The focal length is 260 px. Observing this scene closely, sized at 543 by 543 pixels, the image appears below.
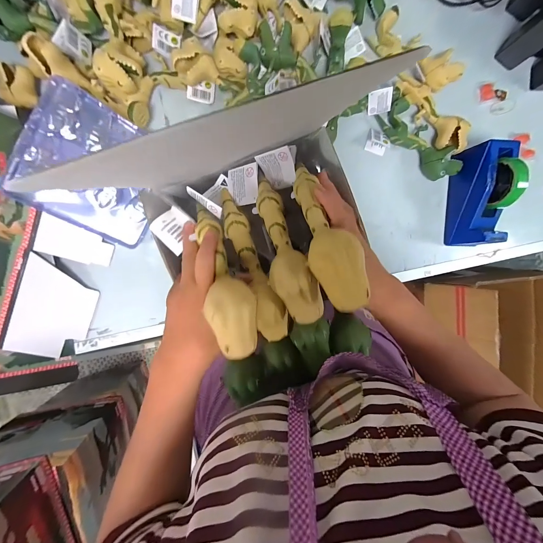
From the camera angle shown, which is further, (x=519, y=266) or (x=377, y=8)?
(x=519, y=266)

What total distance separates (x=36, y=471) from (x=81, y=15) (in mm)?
744

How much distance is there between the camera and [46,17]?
466 mm

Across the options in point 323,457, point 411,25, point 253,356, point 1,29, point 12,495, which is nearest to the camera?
point 323,457

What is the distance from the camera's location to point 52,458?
42.1 cm

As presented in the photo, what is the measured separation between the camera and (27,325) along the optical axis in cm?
52.5

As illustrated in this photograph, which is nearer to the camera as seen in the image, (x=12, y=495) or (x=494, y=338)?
(x=12, y=495)

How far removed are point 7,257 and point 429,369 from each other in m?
0.722

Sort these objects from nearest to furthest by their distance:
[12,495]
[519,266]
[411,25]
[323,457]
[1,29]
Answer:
[323,457], [12,495], [1,29], [411,25], [519,266]

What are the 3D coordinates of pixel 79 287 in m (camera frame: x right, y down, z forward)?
(-0.405, 0.034, 0.547)

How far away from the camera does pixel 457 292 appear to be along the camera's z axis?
0.681 metres

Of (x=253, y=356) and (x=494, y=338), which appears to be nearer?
(x=253, y=356)

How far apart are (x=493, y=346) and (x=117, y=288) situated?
2.969 ft

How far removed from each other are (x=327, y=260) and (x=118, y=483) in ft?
0.999

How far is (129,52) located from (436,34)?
63.8 centimetres

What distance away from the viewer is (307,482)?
17.5 cm

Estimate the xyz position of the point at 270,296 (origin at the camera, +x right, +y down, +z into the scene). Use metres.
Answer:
(-0.001, 0.026, 0.263)

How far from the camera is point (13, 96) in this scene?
0.464 metres

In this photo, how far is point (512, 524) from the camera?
136mm

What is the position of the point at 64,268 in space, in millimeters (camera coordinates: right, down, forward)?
(-426, -7, 532)

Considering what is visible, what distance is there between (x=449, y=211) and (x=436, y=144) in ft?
0.493

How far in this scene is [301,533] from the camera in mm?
152

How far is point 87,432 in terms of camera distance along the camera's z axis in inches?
18.94
